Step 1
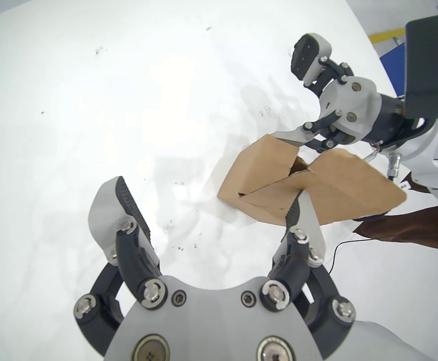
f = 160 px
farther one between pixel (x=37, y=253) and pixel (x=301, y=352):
pixel (x=37, y=253)
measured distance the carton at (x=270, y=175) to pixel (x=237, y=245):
13.3cm
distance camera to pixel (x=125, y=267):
6.8cm
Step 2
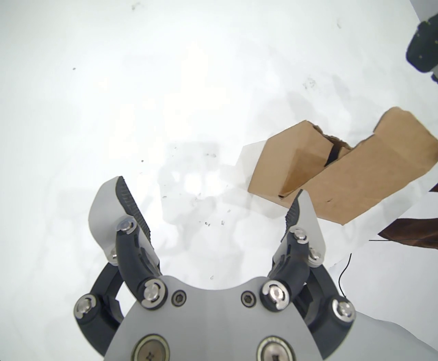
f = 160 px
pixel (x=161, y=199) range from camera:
20.8cm
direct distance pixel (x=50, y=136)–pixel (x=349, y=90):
43.7cm
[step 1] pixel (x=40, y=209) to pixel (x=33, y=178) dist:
3.9cm
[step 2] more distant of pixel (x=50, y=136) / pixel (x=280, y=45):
pixel (x=280, y=45)
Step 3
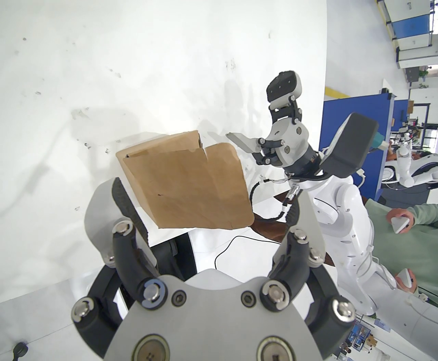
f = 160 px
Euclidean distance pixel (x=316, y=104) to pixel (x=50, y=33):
60.0cm
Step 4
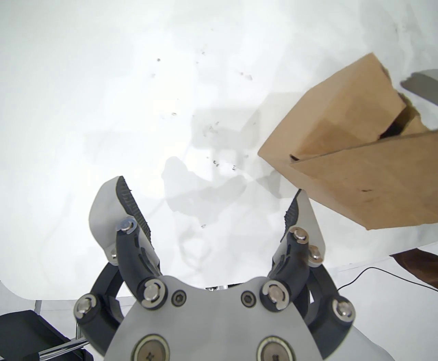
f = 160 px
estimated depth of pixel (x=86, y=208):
18.8cm
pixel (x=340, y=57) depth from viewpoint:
15.6cm
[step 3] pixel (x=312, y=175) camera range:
26.0cm
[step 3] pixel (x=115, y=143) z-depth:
20.1cm
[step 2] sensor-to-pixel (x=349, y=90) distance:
25.7cm
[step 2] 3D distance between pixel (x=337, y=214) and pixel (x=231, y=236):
12.6cm
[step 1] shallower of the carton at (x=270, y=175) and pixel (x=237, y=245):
the carton at (x=270, y=175)
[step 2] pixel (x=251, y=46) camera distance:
22.4cm
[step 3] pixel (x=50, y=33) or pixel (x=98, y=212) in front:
pixel (x=98, y=212)
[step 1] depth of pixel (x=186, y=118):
24.2cm
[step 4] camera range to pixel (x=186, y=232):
19.6cm
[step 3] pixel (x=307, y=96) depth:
45.1cm
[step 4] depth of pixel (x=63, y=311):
105.8cm
